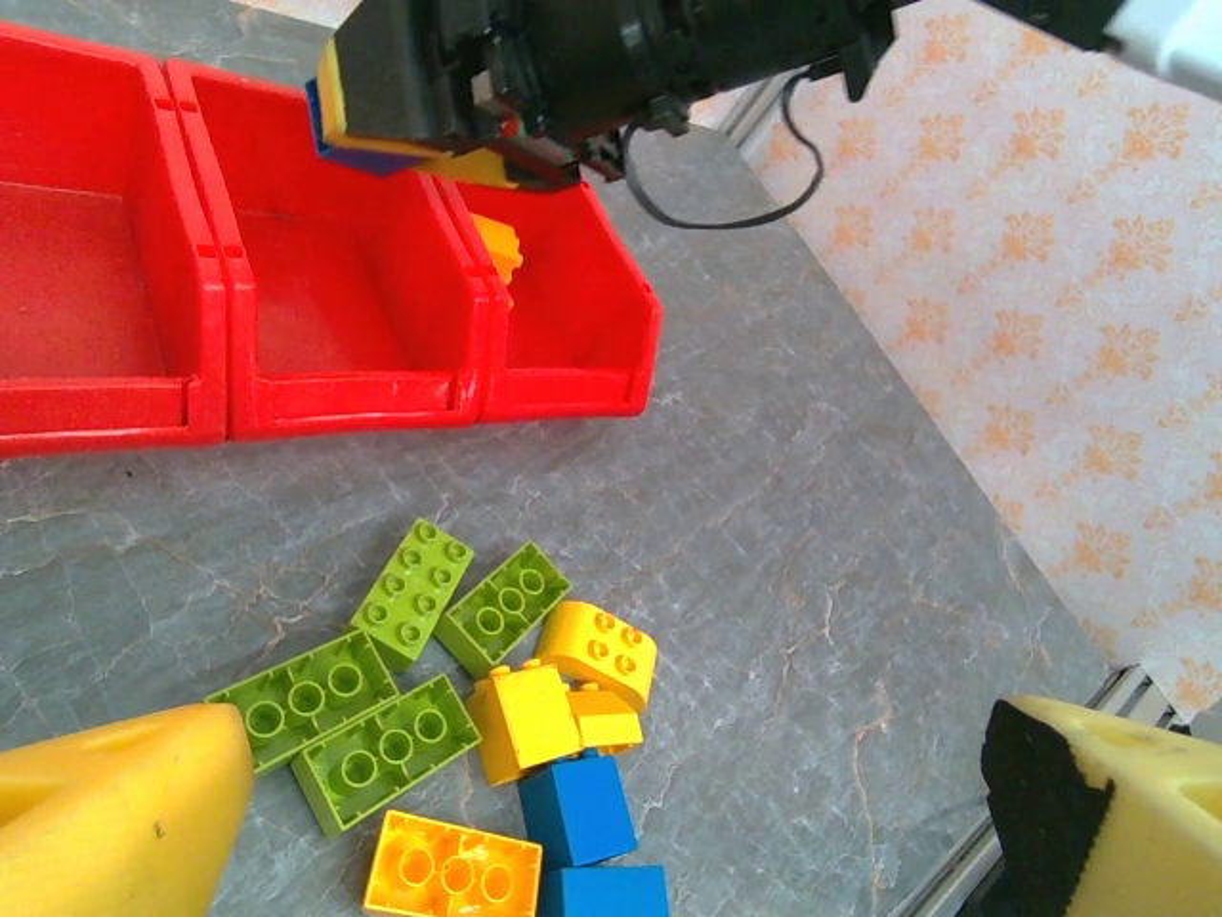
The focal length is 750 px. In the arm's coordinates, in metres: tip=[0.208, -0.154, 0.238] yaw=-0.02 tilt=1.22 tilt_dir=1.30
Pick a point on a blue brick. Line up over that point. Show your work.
Blue brick: at (575, 803)
Spot straight below the gripper: below the picture
Offset right in the picture ≈ 0.109 m
Offset up in the picture ≈ 0.053 m
Picture right, in the arm's axes = (cos(yaw), sin(yaw)) = (cos(-0.02), sin(-0.02)) = (1.000, -0.020)
Picture up, in the arm's axes = (-sin(yaw), cos(yaw)) = (0.020, 1.000)
Move = offset right · picture right + offset up · picture up = 0.109 · (1.000, -0.020) + 0.053 · (0.020, 1.000) = (0.110, 0.051) m
New position = tip + move = (0.208, -0.154) + (0.110, 0.051) = (0.318, -0.103) m
Distance to move = √(0.110² + 0.051²) = 0.121 m
Lined up before moving (within 0.02 m)? 0.121 ≥ 0.02, so no
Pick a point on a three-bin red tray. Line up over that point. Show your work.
Three-bin red tray: at (210, 285)
Spot straight below the gripper: below the picture
Offset right in the picture ≈ -0.085 m
Offset up in the picture ≈ 0.202 m
Picture right, in the arm's axes = (cos(yaw), sin(yaw)) = (cos(-0.02), sin(-0.02)) = (1.000, -0.020)
Picture up, in the arm's axes = (-sin(yaw), cos(yaw)) = (0.020, 1.000)
Move = offset right · picture right + offset up · picture up = -0.085 · (1.000, -0.020) + 0.202 · (0.020, 1.000) = (-0.081, 0.204) m
New position = tip + move = (0.208, -0.154) + (-0.081, 0.204) = (0.127, 0.050) m
Distance to move = √((-0.081)² + 0.204²) = 0.219 m
Lined up before moving (within 0.02 m)? 0.219 ≥ 0.02, so no
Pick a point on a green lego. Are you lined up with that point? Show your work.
Green lego: at (405, 740)
Spot straight below the gripper: below the picture
Offset right in the picture ≈ 0.039 m
Offset up in the picture ≈ 0.069 m
Picture right, in the arm's axes = (cos(yaw), sin(yaw)) = (cos(-0.02), sin(-0.02)) = (1.000, -0.020)
Picture up, in the arm's axes = (-sin(yaw), cos(yaw)) = (0.020, 1.000)
Move = offset right · picture right + offset up · picture up = 0.039 · (1.000, -0.020) + 0.069 · (0.020, 1.000) = (0.040, 0.068) m
New position = tip + move = (0.208, -0.154) + (0.040, 0.068) = (0.248, -0.086) m
Distance to move = √(0.040² + 0.068²) = 0.079 m
Lined up (within 0.02 m)? 0.079 ≥ 0.02, so no
